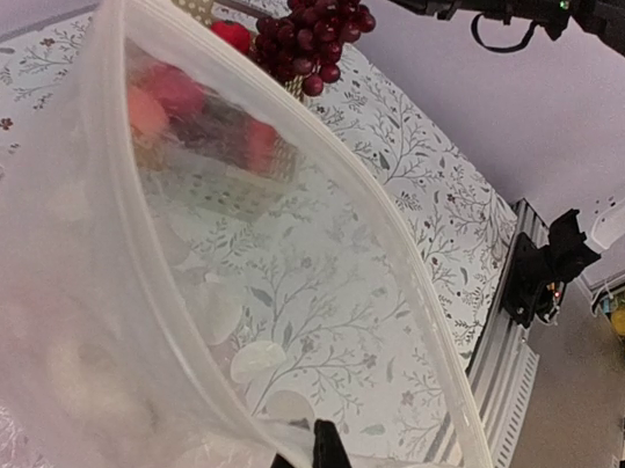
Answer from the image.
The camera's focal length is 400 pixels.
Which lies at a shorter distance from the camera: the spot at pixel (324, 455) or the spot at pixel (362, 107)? I'd say the spot at pixel (324, 455).
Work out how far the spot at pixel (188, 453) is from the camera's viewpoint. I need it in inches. It's 10.3 inches away.
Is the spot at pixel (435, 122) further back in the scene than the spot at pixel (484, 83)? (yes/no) yes
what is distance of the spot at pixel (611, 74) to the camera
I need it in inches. That's 20.1 inches.
